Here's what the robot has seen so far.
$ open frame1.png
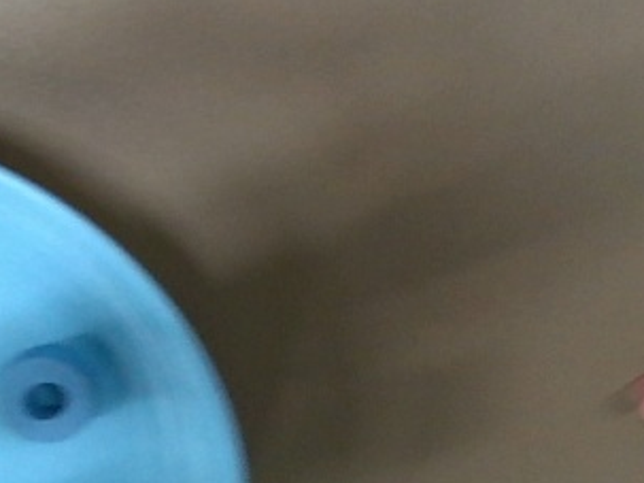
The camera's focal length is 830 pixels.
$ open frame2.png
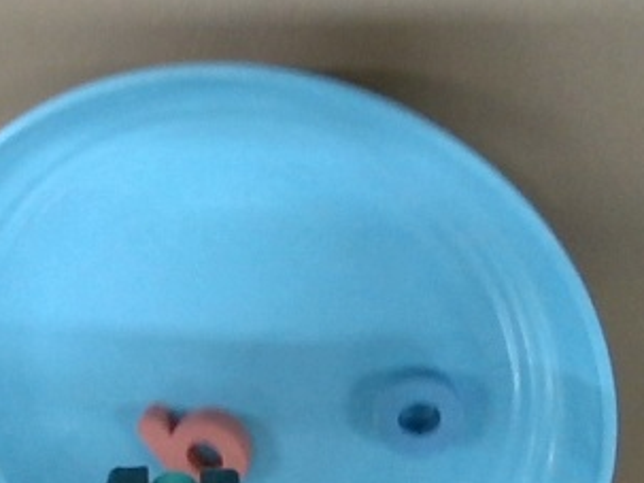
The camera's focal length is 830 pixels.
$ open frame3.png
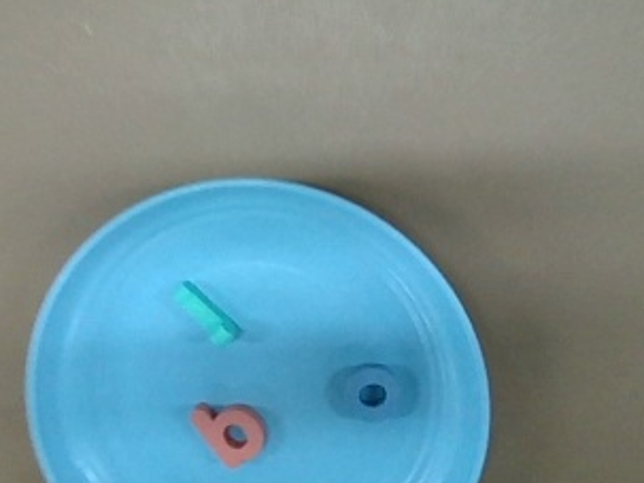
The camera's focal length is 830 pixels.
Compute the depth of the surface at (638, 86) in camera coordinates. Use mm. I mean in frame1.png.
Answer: Approx. 206 mm.
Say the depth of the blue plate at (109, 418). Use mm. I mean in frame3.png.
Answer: Approx. 368 mm.
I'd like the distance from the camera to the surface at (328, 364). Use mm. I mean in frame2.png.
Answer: Approx. 237 mm.
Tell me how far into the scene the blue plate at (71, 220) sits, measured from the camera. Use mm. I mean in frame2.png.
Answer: Approx. 222 mm.
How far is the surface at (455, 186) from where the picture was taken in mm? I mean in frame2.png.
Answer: Approx. 205 mm.
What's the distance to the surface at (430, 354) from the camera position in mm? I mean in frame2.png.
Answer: Approx. 234 mm.
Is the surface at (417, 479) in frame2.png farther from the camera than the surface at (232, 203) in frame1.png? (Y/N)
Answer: Y.
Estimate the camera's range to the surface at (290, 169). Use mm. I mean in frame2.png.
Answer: Approx. 214 mm.
